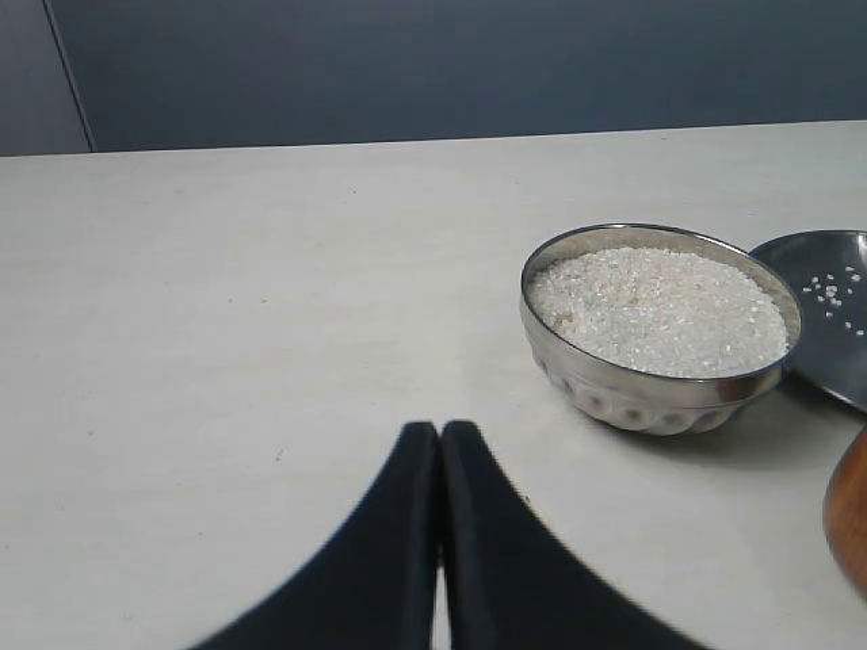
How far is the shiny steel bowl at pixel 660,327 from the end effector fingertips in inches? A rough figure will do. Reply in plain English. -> Distance from the fingertips to the shiny steel bowl at pixel 660,327: 9in.
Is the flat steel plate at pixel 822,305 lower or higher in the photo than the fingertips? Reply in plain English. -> The flat steel plate at pixel 822,305 is higher in the photo.
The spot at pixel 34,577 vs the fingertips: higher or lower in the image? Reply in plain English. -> In the image, the spot at pixel 34,577 appears lower than the fingertips.
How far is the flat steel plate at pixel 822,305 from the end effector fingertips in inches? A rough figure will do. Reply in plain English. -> Distance from the fingertips to the flat steel plate at pixel 822,305: 15in.
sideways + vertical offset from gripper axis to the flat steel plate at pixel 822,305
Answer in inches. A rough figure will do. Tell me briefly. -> Move the gripper 10in to the right and 3in down.
